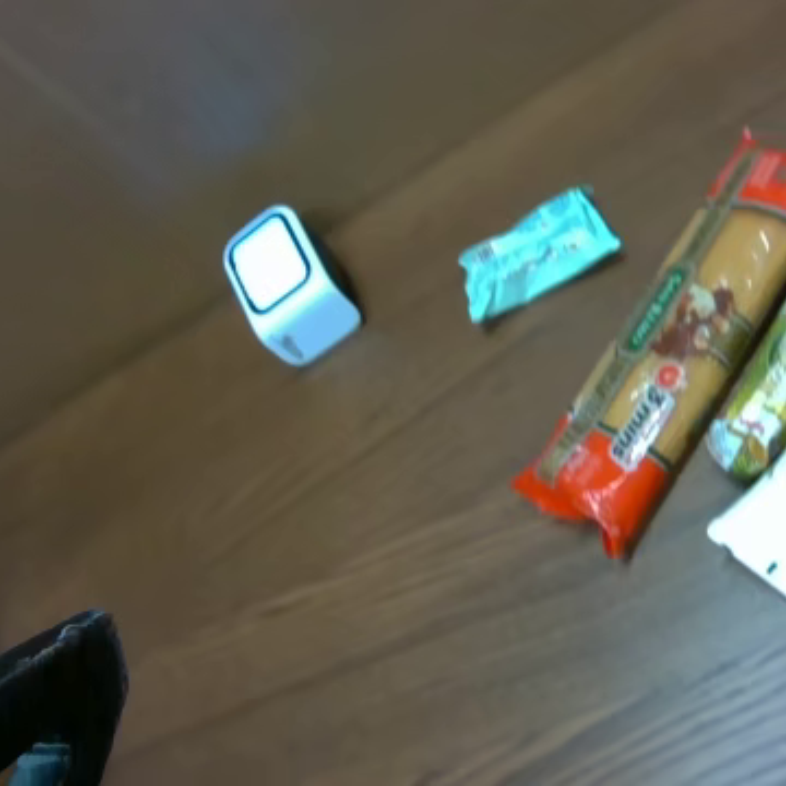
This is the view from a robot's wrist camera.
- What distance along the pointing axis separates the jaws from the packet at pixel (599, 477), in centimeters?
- Close to 31.7 centimeters.
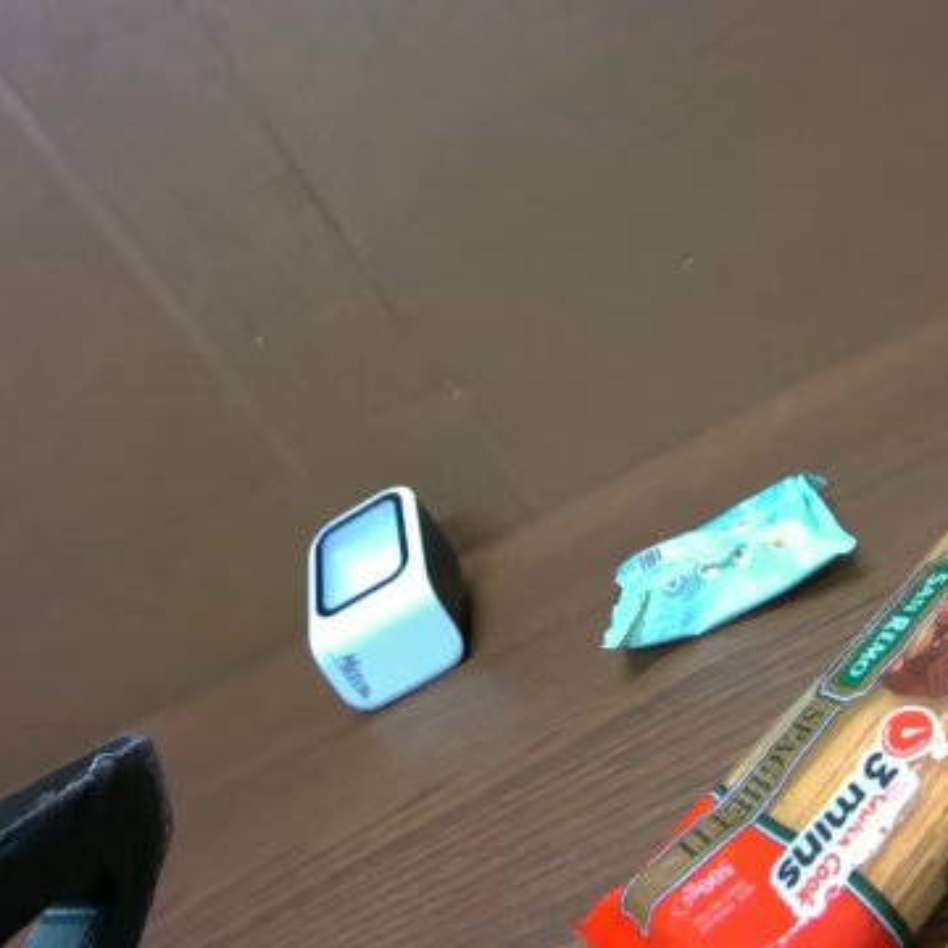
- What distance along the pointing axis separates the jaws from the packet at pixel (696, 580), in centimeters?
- Close to 30.3 centimeters.
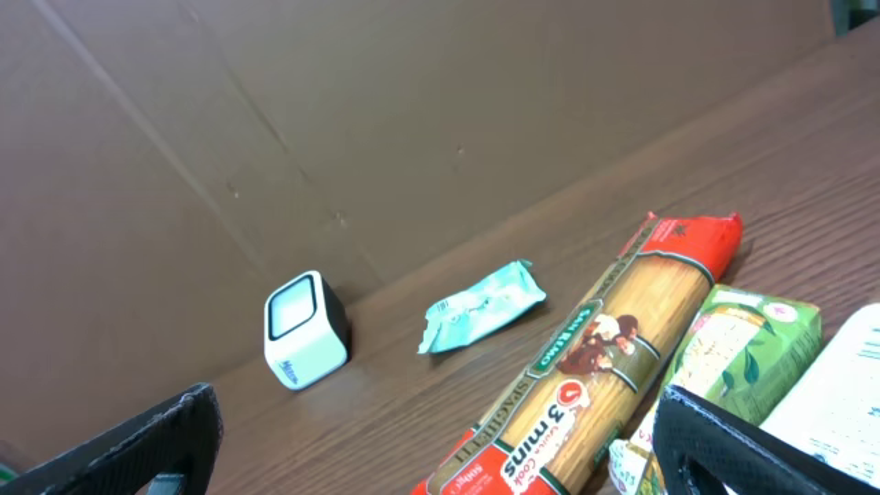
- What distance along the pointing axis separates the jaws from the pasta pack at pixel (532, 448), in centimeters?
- Close to 11.6 centimeters.
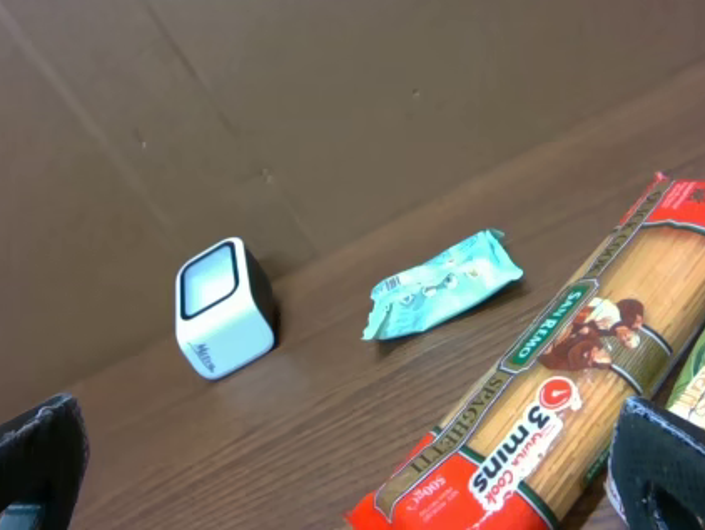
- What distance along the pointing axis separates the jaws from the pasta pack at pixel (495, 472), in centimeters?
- Close to 11.3 centimeters.
